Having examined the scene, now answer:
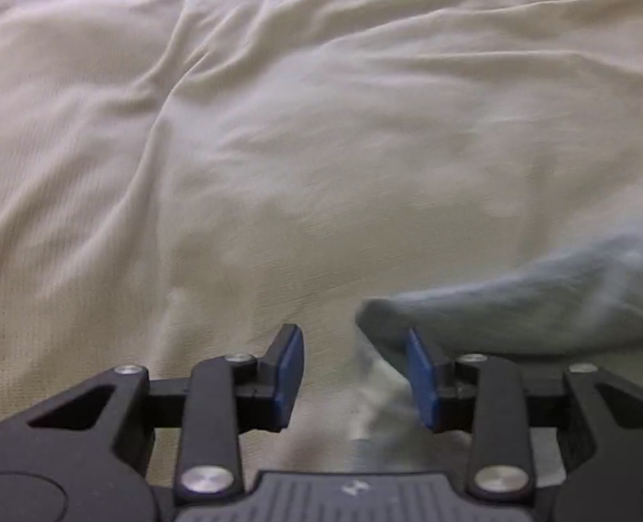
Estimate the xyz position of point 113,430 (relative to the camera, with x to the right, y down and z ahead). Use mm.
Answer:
(-34, 28, 74)

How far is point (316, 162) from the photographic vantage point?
0.27m

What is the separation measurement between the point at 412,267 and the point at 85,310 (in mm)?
161

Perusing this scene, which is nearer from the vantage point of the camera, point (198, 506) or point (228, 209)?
point (198, 506)

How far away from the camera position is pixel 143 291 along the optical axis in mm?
244

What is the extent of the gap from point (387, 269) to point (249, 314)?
68 millimetres

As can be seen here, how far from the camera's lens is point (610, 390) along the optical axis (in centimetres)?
8.0

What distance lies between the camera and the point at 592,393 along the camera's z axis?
0.08m

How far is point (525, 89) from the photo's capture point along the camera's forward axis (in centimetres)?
28.7

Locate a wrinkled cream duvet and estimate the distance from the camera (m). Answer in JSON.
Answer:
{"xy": [298, 87], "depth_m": 0.324}

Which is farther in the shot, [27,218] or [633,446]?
[27,218]

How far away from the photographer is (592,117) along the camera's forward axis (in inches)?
10.43

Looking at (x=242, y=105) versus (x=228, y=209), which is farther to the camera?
(x=242, y=105)

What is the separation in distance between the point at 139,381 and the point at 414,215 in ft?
0.59

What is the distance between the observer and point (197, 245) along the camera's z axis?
25.3 centimetres

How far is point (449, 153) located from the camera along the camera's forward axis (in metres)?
0.27

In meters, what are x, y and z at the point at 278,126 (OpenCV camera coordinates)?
(-0.027, -0.081, 0.296)

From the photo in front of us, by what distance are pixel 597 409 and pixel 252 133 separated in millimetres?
264
